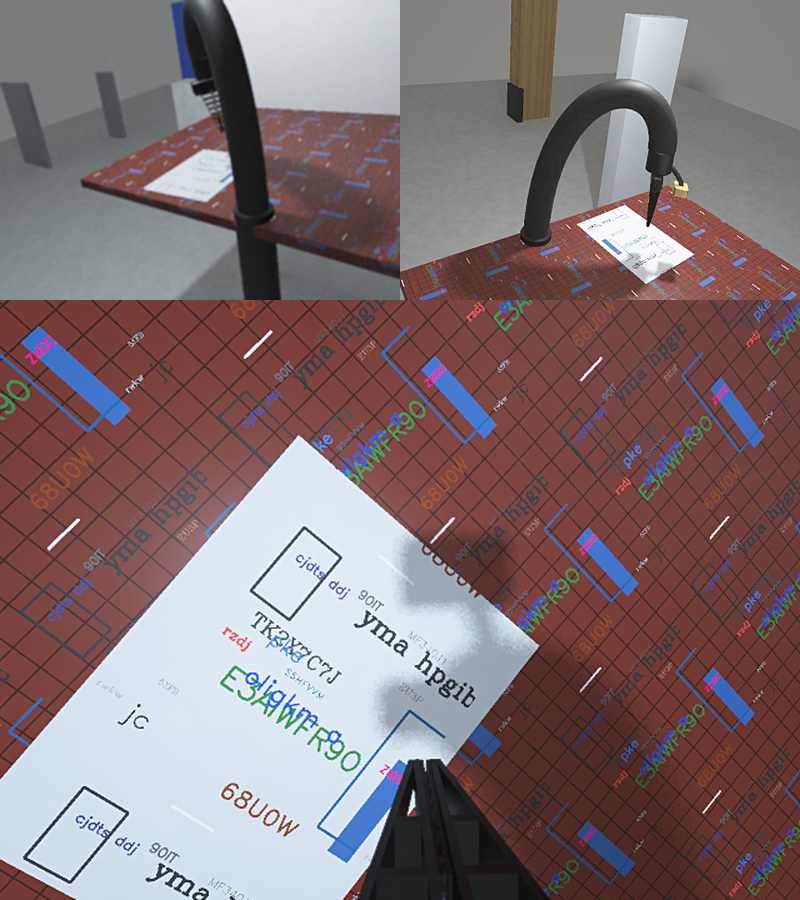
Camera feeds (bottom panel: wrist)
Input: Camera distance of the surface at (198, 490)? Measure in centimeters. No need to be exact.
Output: roughly 19 cm
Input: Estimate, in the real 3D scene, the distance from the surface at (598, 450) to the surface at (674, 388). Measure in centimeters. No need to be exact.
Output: roughly 8 cm
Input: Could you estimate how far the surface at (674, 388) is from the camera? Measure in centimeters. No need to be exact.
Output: roughly 23 cm
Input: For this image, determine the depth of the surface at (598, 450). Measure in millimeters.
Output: roughly 225 mm
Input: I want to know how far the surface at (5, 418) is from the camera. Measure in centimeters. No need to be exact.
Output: roughly 17 cm
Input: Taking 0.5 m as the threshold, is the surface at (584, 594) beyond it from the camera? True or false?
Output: false
